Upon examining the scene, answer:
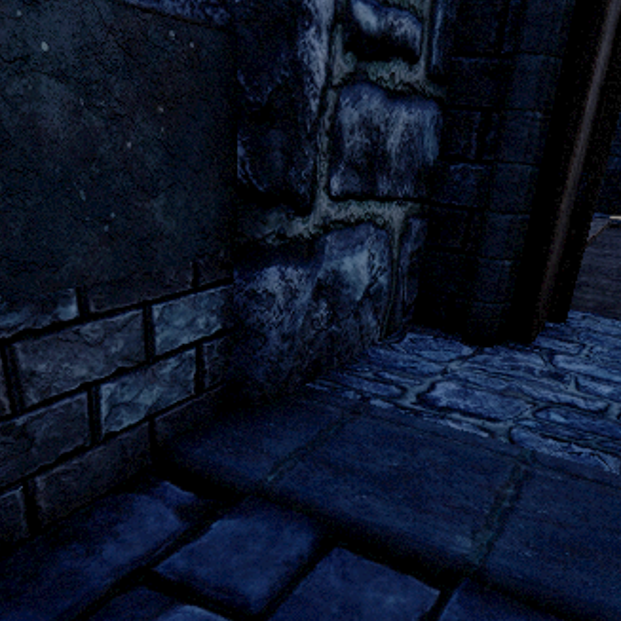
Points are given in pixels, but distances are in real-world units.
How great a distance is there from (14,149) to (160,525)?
2.67ft

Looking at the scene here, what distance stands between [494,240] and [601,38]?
79cm

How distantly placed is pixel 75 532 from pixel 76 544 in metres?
0.05

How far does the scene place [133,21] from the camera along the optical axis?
4.45ft

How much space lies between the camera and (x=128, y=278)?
1.45 meters

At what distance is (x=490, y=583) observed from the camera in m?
1.20

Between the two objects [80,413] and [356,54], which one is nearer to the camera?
[80,413]

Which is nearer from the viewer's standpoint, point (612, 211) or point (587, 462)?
point (587, 462)

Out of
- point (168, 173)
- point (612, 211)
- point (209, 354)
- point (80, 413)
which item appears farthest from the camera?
point (612, 211)

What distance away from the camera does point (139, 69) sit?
1.38 meters

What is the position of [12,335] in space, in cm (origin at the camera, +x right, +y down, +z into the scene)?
(-57, 6, 120)

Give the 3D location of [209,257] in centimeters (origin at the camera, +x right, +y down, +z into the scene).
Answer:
(-27, -13, 168)

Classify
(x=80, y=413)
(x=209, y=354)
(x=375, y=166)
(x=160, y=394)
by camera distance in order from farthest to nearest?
(x=375, y=166)
(x=209, y=354)
(x=160, y=394)
(x=80, y=413)

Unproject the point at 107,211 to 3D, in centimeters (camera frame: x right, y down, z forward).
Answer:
(-42, -19, 136)

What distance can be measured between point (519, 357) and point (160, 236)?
1673 mm

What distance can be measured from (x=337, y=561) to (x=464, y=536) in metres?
0.29

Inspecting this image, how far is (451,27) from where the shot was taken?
102 inches

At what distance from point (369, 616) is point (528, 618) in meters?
0.33

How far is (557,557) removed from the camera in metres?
1.23

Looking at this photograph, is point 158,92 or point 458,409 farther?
point 458,409

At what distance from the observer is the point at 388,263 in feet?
8.24

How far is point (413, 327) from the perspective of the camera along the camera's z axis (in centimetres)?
289

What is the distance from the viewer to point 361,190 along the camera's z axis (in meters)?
2.17
